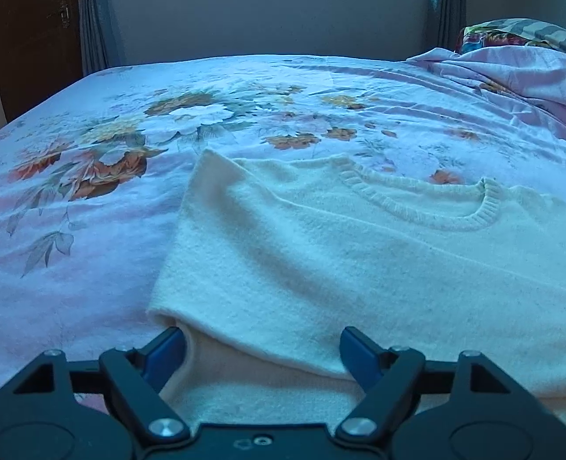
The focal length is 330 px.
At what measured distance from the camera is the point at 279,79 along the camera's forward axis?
2.067 ft

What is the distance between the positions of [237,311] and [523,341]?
16.8 centimetres

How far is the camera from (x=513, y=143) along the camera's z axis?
410 mm

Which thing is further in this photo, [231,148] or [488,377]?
[231,148]

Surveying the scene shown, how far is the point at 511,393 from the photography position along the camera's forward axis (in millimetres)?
63

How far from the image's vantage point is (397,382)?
76 millimetres

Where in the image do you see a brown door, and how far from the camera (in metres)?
(30, 28), 1.319 metres

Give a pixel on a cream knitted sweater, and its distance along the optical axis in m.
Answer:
(360, 257), 0.200 m

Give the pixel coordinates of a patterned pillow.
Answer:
(536, 34)

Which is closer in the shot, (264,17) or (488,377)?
(488,377)

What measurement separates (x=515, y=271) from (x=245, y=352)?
0.20 m

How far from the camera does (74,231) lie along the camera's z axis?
0.24 m

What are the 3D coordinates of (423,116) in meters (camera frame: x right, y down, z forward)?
(0.223, -0.182, 0.462)

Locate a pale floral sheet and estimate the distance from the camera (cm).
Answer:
(96, 155), 34.9 cm

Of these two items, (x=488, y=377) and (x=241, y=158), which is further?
(x=241, y=158)

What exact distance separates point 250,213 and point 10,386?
182mm

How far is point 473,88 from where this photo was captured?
0.71 metres

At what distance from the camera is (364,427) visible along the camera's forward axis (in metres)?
0.06

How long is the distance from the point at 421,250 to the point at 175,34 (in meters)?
1.81

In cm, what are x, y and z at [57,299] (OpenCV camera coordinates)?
(-15.2, 4.4, 17.9)

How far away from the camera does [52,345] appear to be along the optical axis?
0.492 ft
